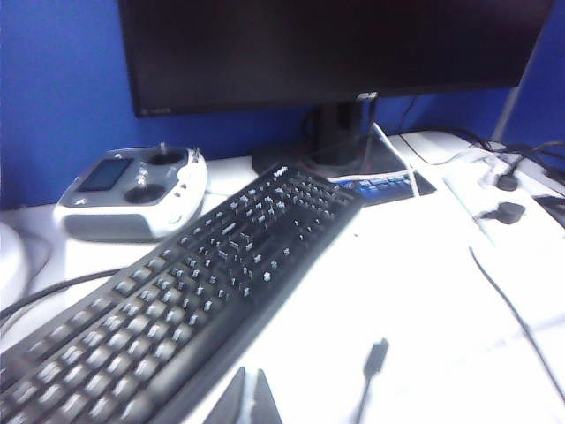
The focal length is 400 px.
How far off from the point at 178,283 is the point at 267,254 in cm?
9.6

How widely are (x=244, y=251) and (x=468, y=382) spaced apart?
0.806 ft

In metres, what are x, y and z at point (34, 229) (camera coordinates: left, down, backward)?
(0.354, 0.022, -0.559)

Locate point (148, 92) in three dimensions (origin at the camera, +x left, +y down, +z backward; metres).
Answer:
(0.153, -0.131, -0.436)

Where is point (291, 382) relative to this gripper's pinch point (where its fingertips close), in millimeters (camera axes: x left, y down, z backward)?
(-11, 106, -248)

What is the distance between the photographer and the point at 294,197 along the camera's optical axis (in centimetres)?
52.3

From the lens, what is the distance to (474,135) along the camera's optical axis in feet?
2.814

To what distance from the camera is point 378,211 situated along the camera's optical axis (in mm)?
570

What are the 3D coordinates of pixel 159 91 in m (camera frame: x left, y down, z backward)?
(0.143, -0.133, -0.439)

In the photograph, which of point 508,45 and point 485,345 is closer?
point 485,345

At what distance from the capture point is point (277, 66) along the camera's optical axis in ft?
1.560

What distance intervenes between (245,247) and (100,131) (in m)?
0.301

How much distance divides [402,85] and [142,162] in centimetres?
37.1

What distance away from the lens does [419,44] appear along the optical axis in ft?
1.762

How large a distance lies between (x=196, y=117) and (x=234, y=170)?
0.098 m

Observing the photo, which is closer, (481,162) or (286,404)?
(286,404)

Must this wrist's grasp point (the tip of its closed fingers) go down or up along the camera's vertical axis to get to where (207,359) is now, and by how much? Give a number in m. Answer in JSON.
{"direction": "down", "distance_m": 0.081}

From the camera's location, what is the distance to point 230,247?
0.433 meters

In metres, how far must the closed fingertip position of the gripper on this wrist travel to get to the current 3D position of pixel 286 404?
0.260

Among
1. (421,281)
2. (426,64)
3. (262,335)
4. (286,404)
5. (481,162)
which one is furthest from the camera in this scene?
(481,162)

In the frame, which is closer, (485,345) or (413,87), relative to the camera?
(485,345)

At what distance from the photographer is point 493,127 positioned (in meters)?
0.924

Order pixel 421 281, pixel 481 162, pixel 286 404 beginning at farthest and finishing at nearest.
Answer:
pixel 481 162, pixel 421 281, pixel 286 404

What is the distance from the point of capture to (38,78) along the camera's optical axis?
502 millimetres

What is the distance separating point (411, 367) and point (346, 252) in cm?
16.1

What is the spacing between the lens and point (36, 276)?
1.578ft

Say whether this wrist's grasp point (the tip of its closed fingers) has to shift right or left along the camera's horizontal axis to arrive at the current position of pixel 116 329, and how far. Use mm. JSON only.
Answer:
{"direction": "left", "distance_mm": 137}
